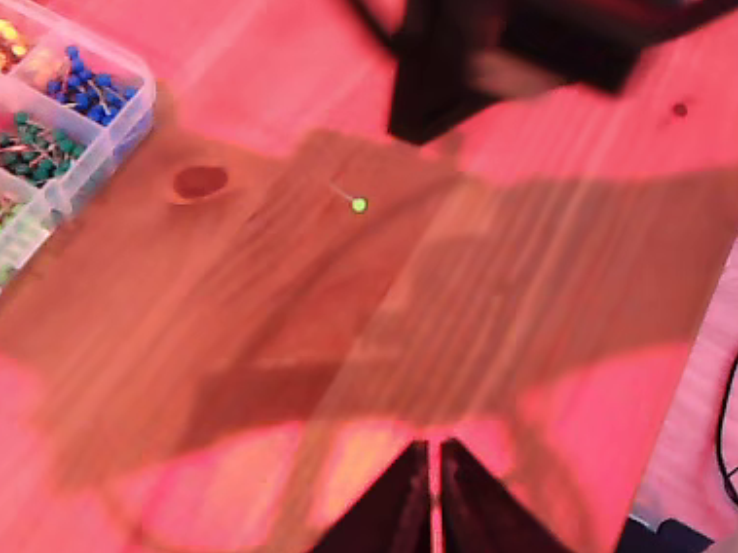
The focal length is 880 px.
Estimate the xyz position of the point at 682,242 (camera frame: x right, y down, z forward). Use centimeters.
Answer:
(10.0, -1.1, 27.6)

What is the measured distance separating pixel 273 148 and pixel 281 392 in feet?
0.255

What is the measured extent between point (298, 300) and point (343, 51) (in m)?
0.092

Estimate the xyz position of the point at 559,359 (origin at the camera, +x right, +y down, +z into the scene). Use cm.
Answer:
(5.5, 2.4, 25.0)

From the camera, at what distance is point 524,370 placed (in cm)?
24.7

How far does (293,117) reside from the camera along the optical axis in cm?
27.5

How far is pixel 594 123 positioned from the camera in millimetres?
293

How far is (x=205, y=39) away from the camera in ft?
0.929

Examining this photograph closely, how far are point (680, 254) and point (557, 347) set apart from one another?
56 millimetres

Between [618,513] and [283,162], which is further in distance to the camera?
[283,162]

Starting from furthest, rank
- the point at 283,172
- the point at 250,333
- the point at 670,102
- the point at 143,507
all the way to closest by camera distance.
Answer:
1. the point at 670,102
2. the point at 283,172
3. the point at 250,333
4. the point at 143,507

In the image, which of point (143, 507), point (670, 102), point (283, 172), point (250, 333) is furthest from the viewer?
point (670, 102)

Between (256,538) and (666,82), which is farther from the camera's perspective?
(666,82)

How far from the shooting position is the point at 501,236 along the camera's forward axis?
0.267 m

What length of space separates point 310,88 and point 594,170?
96mm

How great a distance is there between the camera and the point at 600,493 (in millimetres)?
234

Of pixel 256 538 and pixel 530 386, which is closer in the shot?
pixel 256 538

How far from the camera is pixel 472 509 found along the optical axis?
0.346 ft

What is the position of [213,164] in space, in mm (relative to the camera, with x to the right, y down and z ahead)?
(-46, -33, 263)

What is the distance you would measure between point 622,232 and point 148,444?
0.507ft

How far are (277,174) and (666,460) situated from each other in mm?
979

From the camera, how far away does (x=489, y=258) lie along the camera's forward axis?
0.861ft

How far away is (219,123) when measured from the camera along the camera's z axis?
0.270 meters
